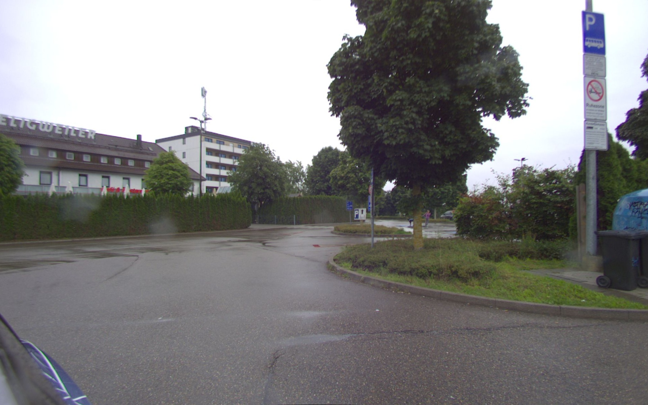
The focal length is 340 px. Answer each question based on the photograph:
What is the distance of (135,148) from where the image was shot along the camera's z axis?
51.8 meters

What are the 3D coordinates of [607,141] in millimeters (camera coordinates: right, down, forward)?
(5990, -1207, 6987)

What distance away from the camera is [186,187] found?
2899 cm

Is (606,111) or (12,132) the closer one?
(606,111)

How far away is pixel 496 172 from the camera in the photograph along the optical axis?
10.8 metres

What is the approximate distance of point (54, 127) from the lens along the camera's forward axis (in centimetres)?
4248

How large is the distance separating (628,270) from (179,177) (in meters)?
28.6

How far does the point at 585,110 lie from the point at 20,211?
2766 centimetres

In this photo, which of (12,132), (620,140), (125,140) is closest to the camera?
(620,140)

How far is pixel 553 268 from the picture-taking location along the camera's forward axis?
23.5 ft

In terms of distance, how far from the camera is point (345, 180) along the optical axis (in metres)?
22.0

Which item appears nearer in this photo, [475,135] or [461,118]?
[475,135]

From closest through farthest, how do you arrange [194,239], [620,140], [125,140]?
[620,140] → [194,239] → [125,140]

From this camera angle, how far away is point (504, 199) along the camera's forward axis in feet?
35.0

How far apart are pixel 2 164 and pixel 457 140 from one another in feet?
96.3

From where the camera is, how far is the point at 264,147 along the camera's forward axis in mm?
37980

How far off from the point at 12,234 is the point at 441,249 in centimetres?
2488

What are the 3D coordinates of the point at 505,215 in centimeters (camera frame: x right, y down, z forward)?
(593, 43, 1073)

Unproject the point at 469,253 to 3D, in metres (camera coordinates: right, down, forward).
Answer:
(3.23, 1.09, 7.22)

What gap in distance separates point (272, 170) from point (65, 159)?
2636 cm

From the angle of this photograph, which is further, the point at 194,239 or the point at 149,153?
the point at 149,153

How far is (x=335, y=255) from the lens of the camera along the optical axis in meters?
10.7

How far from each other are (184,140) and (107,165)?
35720mm
